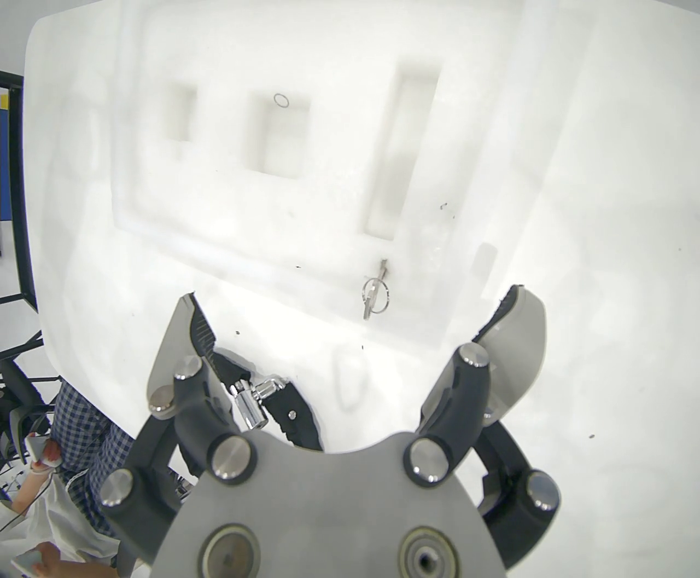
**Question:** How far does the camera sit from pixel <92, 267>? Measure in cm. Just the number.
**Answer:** 34.5

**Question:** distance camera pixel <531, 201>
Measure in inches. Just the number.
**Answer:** 6.2

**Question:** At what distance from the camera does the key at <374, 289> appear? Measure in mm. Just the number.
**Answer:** 173

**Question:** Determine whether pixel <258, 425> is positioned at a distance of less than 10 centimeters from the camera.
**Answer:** no

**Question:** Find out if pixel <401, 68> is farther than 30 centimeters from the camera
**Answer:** no

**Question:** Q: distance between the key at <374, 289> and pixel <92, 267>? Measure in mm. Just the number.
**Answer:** 403

